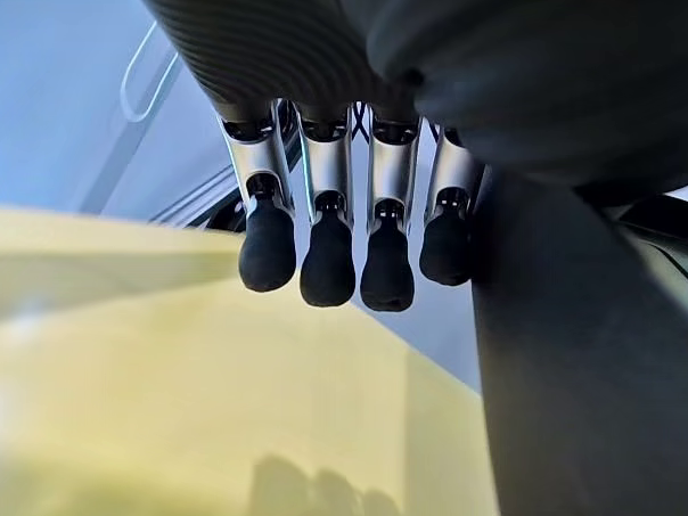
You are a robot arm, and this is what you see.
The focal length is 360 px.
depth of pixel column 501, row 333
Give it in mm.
~81 mm.
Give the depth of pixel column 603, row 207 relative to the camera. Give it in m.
~0.064 m.
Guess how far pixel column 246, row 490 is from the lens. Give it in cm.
~17.5 cm.
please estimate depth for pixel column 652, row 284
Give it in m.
~0.048 m.
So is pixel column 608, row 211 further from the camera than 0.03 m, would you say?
Yes.
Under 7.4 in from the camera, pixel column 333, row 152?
Yes.
